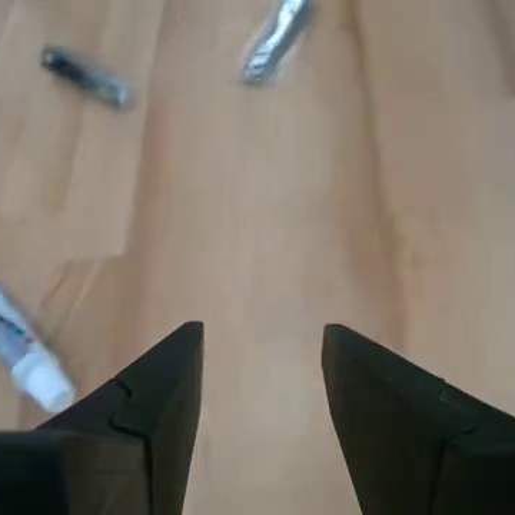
> For the white-and-red tube near (3, 341), the stationary target, which direction must the silver tube near (273, 42) be moved horizontally in the image?
1) right
2) left
2
> Does forward motion of 200 millimeters put the gripper's fingertips on the near side of the point level with the white-and-red tube near (3, 341)?
1) Yes
2) No
2
> Given that the silver tube near (273, 42) won't move, must the razor near (85, 76) go left or right to reach it?
1) left
2) right
2
> Assuming the white-and-red tube near (3, 341) stays put, should the silver tube near (273, 42) be carried down or up in the picture to reach it?
1) down
2) up
1
